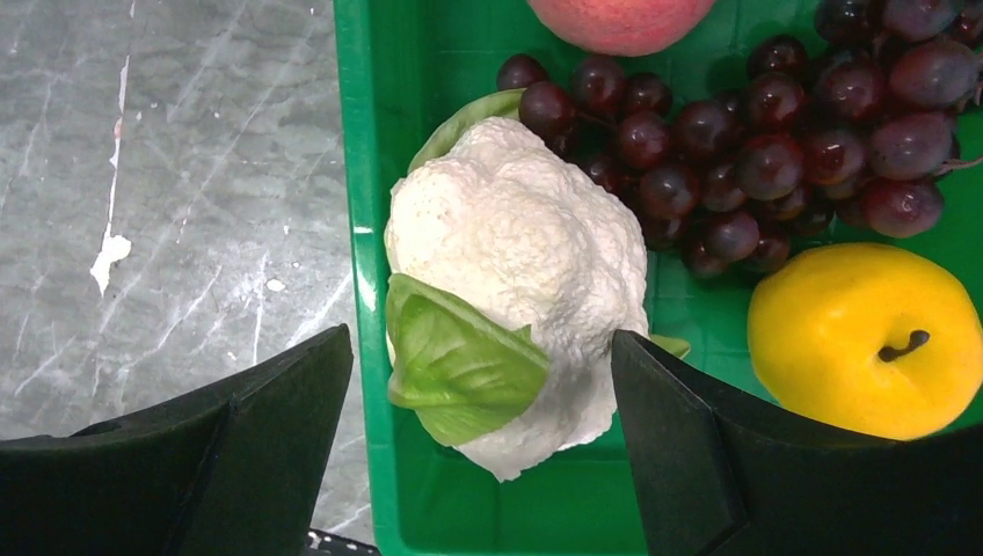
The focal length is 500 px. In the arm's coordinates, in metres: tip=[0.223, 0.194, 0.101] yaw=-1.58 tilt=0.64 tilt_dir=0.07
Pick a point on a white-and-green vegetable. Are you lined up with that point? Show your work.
White-and-green vegetable: at (517, 246)
Spot straight below the gripper: (481, 338)
Offset right in the picture ≈ 0.012 m
Offset up in the picture ≈ 0.029 m
Picture right, in the arm's axes = (cos(yaw), sin(yaw)) = (cos(-1.58), sin(-1.58)) = (-0.009, -1.000)
Picture up, in the arm's axes = (-sin(yaw), cos(yaw)) = (1.000, -0.009)
Move = offset right × picture right + offset up × picture up = 0.012 × (-0.009, -1.000) + 0.029 × (1.000, -0.009) = (0.029, -0.012) m
New position = tip + move = (0.223, 0.194) + (0.029, -0.012) = (0.252, 0.182) m
Length of the move = √(0.029² + (-0.012)²) = 0.031 m
Lined up (within 0.02 m)? 0.031 ≥ 0.02, so no
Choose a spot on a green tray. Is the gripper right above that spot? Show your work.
Green tray: at (424, 49)
Spot straight below the gripper: (481, 338)
Offset right in the picture ≈ -0.031 m
Offset up in the picture ≈ 0.097 m
Picture right, in the arm's axes = (cos(yaw), sin(yaw)) = (cos(-1.58), sin(-1.58)) = (-0.009, -1.000)
Picture up, in the arm's axes = (-sin(yaw), cos(yaw)) = (1.000, -0.009)
Move = offset right × picture right + offset up × picture up = -0.031 × (-0.009, -1.000) + 0.097 × (1.000, -0.009) = (0.097, 0.030) m
New position = tip + move = (0.223, 0.194) + (0.097, 0.030) = (0.320, 0.224) m
Length of the move = √(0.097² + 0.030²) = 0.102 m
Lined up (within 0.02 m)? 0.102 ≥ 0.02, so no
